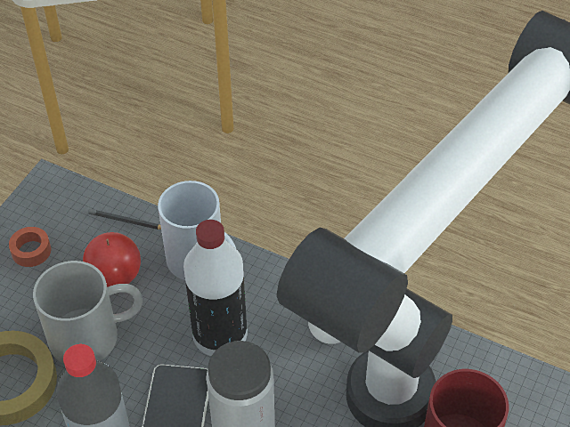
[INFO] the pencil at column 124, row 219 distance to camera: 4.7 ft.
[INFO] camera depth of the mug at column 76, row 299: 4.3 ft.
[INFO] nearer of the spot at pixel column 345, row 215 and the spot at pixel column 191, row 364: The spot at pixel column 191, row 364.
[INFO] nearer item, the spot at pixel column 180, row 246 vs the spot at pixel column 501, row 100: The spot at pixel column 501, row 100.
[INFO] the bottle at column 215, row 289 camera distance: 3.9 ft.
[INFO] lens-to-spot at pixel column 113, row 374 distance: 3.7 ft.
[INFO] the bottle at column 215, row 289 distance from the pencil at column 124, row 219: 0.9 ft.
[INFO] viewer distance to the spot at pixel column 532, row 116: 3.5 ft.
